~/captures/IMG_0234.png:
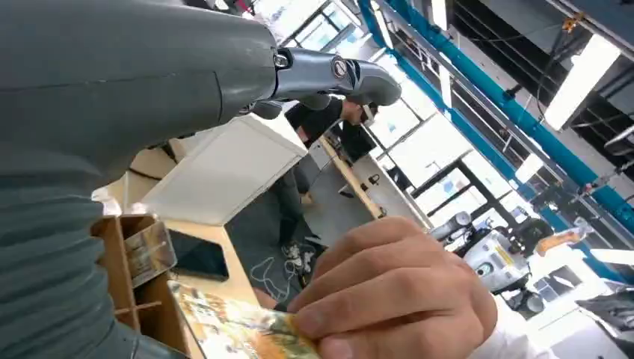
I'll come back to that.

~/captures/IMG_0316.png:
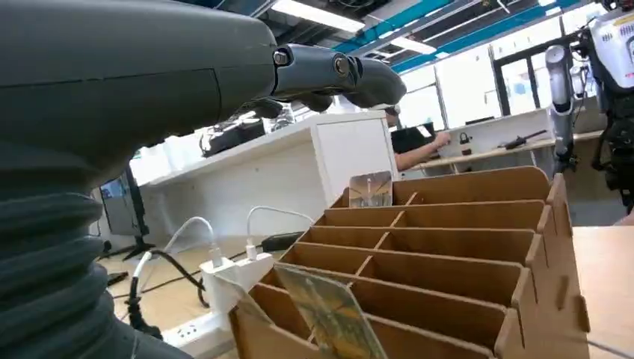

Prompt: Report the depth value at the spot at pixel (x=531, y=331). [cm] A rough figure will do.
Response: about 15 cm

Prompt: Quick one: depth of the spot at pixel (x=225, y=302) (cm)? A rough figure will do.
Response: about 30 cm

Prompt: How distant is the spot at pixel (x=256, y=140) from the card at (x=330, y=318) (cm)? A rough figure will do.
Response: about 50 cm

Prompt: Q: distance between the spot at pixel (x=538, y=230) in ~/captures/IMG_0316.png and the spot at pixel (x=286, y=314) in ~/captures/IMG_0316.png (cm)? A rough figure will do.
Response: about 17 cm

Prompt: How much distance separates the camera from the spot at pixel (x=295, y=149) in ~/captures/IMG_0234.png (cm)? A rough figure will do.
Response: about 64 cm

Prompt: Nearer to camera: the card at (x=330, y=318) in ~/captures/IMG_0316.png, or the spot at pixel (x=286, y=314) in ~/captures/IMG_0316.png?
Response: the card at (x=330, y=318) in ~/captures/IMG_0316.png

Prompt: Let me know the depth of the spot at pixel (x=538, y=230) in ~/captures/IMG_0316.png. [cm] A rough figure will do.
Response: about 17 cm

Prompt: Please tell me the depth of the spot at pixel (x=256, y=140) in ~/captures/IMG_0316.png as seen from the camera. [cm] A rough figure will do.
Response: about 61 cm

